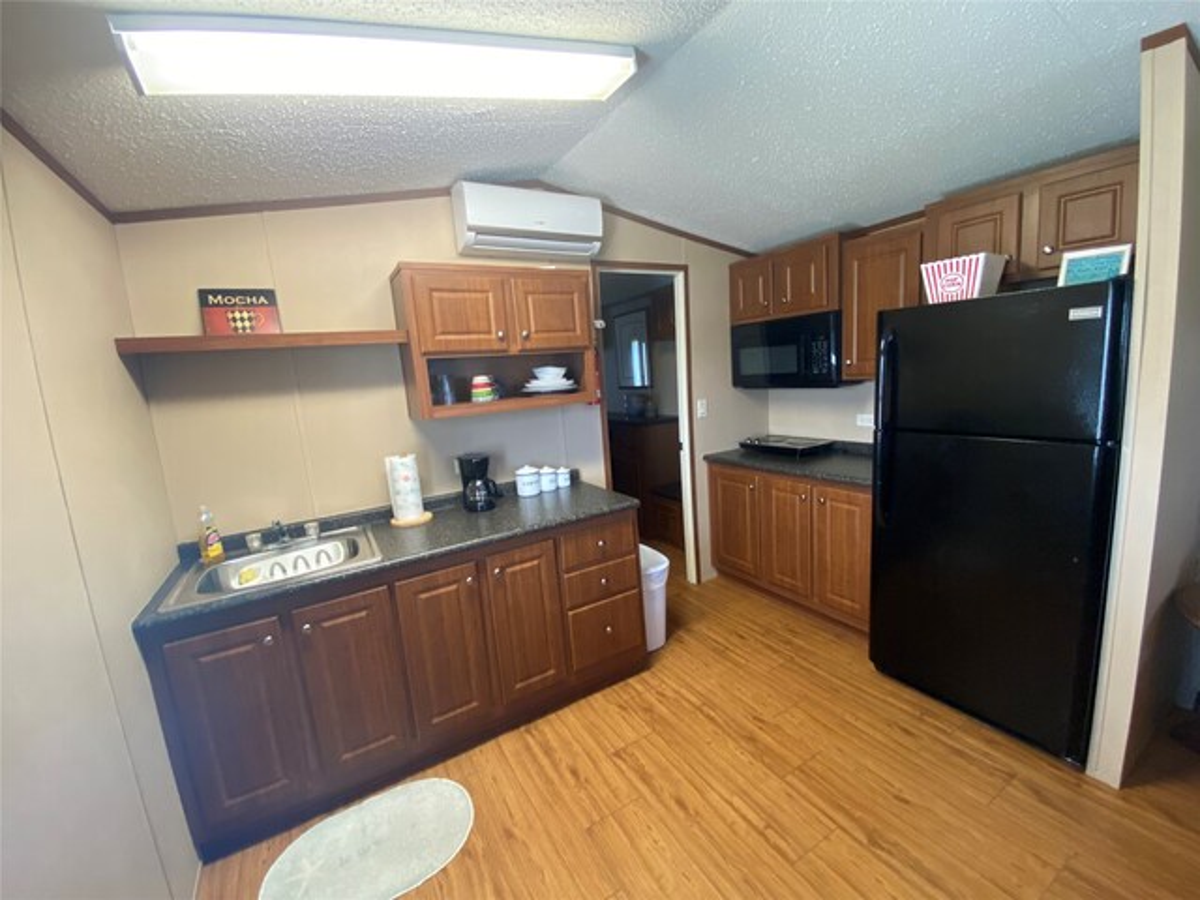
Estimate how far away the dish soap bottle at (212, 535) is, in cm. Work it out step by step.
Opposite edges: (204, 506), (212, 564)
Real size ≈ 22.7 cm
Size in pixels = √((212 - 204)² + (564 - 506)²) = 59 px
Focal length ≈ 480 px
Distance = focal length · real size / size in pixels = 480 · 22.7 / 59 = 184.7 cm
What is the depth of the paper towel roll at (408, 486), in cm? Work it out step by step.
Opposite edges: (400, 454), (410, 525)
Real size ≈ 31.6 cm
Size in pixels = √((410 - 400)² + (525 - 454)²) = 72 px
Distance = focal length · real size / size in pixels = 480 · 31.6 / 72 = 210.7 cm
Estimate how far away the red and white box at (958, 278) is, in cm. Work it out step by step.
Opposite edges: (920, 277), (1007, 263)
Real size ≈ 34.0 cm
Size in pixels = √((1007 - 920)² + (277 - 263)²) = 88 px
Distance = focal length · real size / size in pixels = 480 · 34.0 / 88 = 185.5 cm
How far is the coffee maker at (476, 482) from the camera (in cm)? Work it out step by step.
Opposite edges: (474, 452), (484, 511)
Real size ≈ 28.2 cm
Size in pixels = √((484 - 474)² + (511 - 452)²) = 60 px
Distance = focal length · real size / size in pixels = 480 · 28.2 / 60 = 225.6 cm
